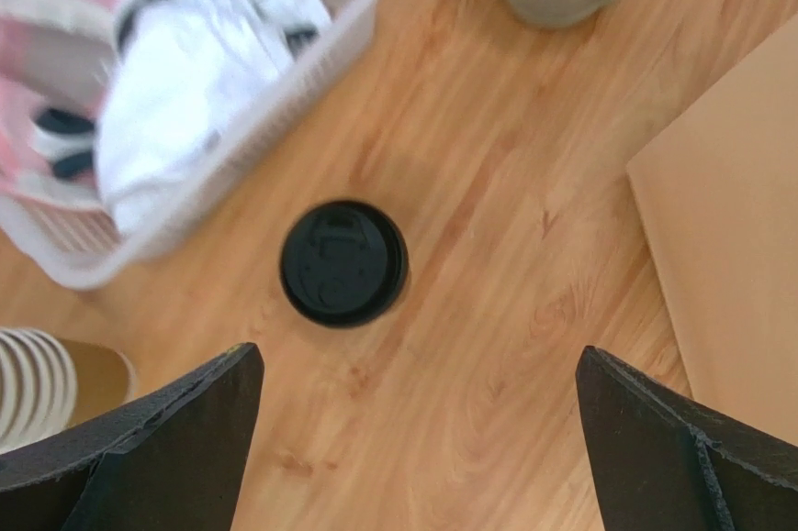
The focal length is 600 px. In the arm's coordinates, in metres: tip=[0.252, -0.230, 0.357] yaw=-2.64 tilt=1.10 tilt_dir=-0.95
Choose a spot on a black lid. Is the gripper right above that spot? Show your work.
Black lid: pixel (345, 260)
Spot straight below the gripper: (521, 397)
Offset right in the image ≈ -0.103 m
Offset up in the image ≈ 0.086 m
Image right, in the arm's axes = (cos(yaw), sin(yaw)) = (cos(-2.64), sin(-2.64)) = (-0.877, -0.481)
Image up, in the arm's axes = (-sin(yaw), cos(yaw)) = (0.481, -0.877)
Move = offset right * image right + offset up * image up = -0.103 * (-0.877, -0.481) + 0.086 * (0.481, -0.877) = (0.132, -0.026) m
Target = tip + move = (0.252, -0.230) + (0.132, -0.026) = (0.384, -0.256) m
Distance to move = sqrt(0.132^2 + (-0.026)^2) = 0.135 m
Lined up (within 0.02 m)? 0.135 >= 0.02, so no
